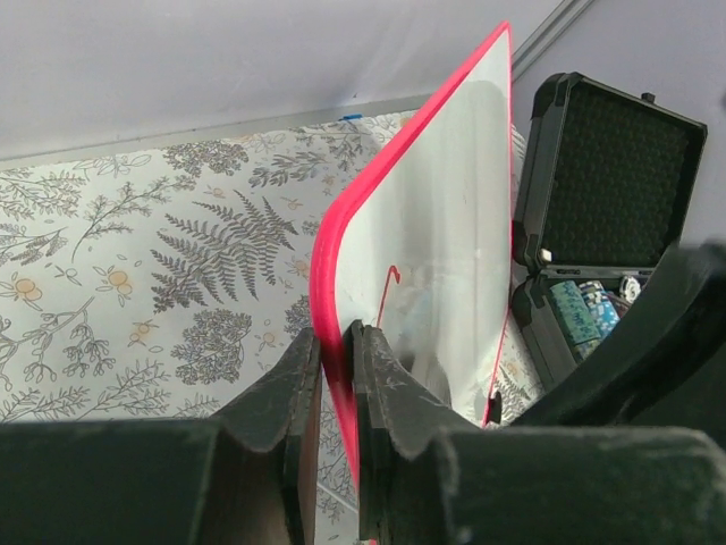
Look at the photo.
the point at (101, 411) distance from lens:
30.6 cm.
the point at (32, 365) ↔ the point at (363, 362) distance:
28.0 cm.
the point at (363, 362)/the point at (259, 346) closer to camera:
The point at (363, 362).
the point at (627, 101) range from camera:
58.1 cm.
